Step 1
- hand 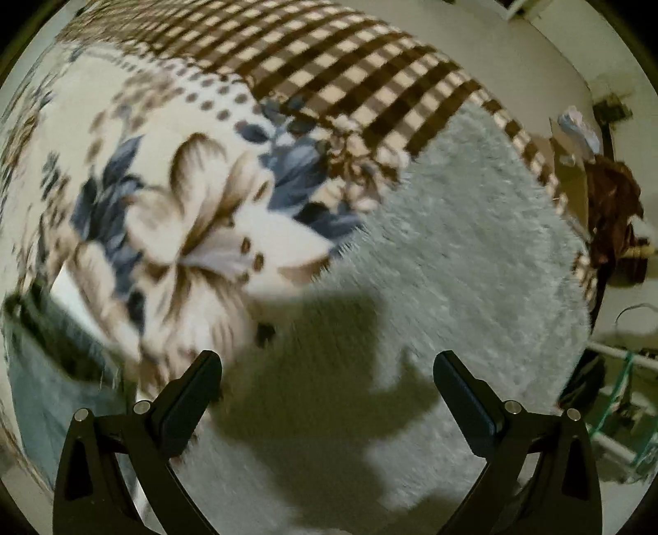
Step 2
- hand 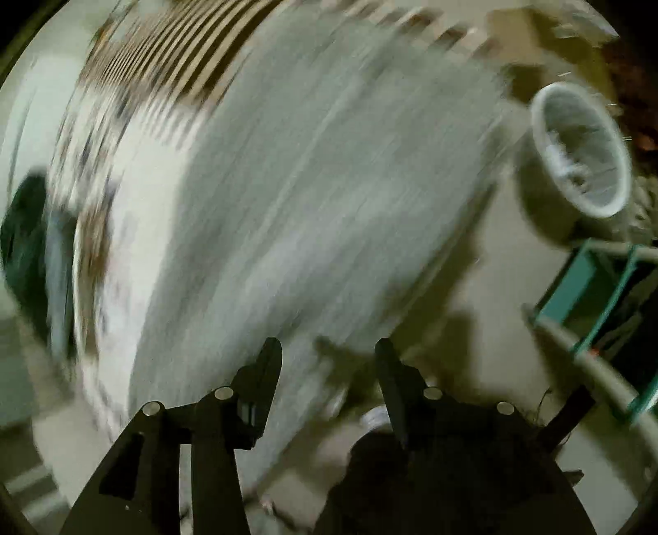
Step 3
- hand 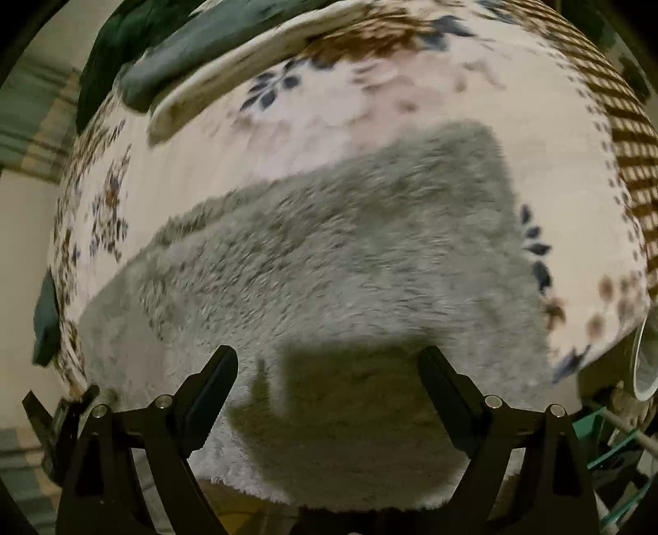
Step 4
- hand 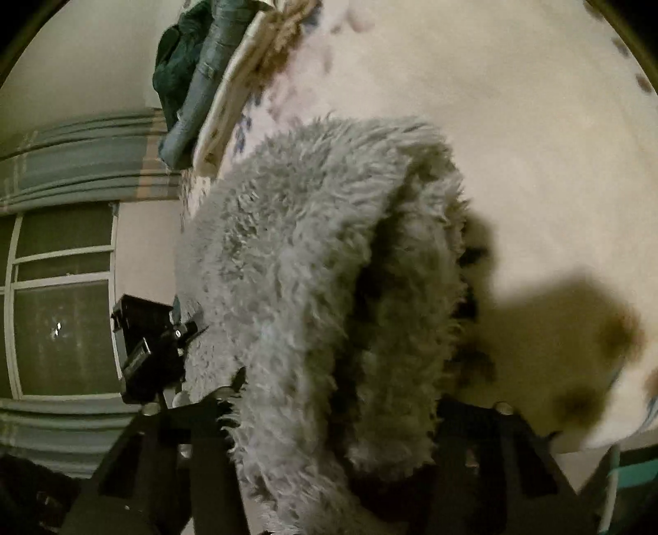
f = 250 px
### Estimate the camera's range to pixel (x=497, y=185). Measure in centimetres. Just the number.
6.9

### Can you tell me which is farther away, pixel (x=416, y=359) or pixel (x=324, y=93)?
pixel (x=324, y=93)

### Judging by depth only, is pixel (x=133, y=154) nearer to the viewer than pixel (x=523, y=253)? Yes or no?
No.

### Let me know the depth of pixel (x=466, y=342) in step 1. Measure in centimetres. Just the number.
18.7

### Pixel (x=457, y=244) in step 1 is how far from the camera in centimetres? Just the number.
18.5

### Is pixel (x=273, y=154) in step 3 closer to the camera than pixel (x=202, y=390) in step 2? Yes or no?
Yes.

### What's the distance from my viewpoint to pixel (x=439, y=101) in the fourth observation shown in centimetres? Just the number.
7.6

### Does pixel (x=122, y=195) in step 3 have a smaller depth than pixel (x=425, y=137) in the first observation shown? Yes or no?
No.

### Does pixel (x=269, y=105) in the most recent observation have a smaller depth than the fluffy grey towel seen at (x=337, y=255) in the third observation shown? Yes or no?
No.

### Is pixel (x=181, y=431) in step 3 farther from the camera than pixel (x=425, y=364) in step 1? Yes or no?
No.

